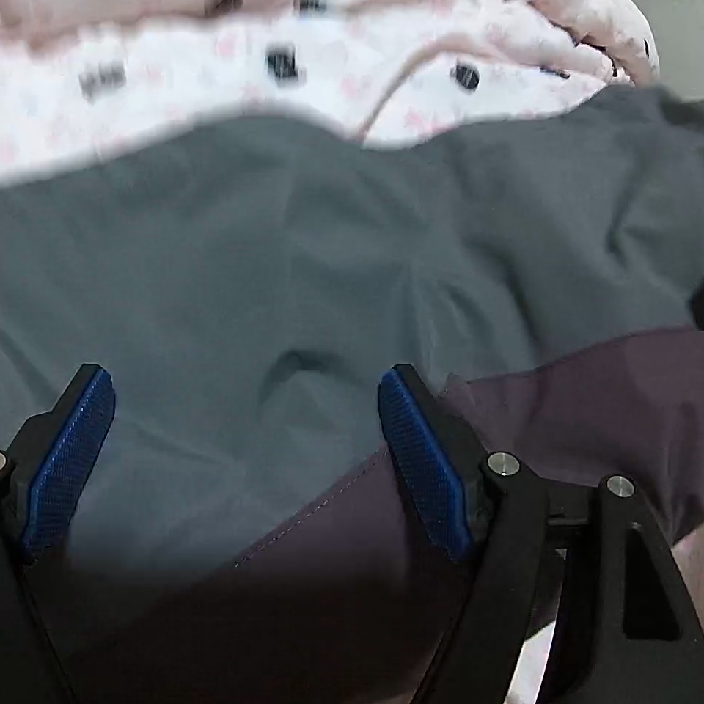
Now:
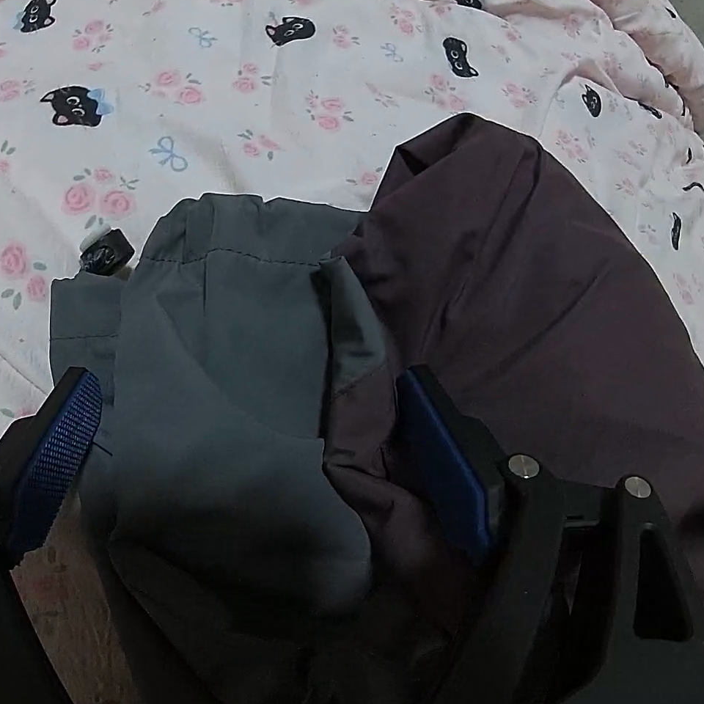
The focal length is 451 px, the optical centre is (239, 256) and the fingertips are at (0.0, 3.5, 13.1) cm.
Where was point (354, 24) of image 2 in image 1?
[169, 58]
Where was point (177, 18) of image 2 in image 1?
[14, 89]
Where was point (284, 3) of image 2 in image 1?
[104, 53]
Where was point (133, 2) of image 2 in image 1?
out of view
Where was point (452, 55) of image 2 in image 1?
[276, 65]
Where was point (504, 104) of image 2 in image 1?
[333, 99]
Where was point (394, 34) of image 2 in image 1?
[212, 58]
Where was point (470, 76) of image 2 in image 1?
[295, 81]
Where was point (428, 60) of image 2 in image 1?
[245, 76]
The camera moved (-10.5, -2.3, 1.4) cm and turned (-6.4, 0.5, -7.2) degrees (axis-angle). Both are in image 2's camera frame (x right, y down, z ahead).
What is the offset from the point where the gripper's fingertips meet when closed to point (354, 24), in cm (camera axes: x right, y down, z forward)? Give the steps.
Match in image 1: (169, 58)
Lens distortion: too large to triangulate
Depth by eye ≈ 25.6 cm
Right of the camera ≈ 7.4 cm
Down from the camera ≈ -14.9 cm
Offset = (right, down, depth) − fingertips = (7.4, -14.9, 25.6) − (0.0, 3.5, 13.1) = (7.4, -18.4, 12.5) cm
Would closing now pinch that exact spot? no
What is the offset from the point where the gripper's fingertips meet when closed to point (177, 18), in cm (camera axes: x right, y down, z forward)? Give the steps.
Match in image 1: (14, 89)
Lens distortion: too large to triangulate
Depth by eye ≈ 24.1 cm
Right of the camera ≈ -3.8 cm
Down from the camera ≈ -14.2 cm
Offset = (right, down, depth) − fingertips = (-3.8, -14.2, 24.1) − (0.0, 3.5, 13.1) = (-3.8, -17.7, 11.0) cm
Would closing now pinch that exact spot? no
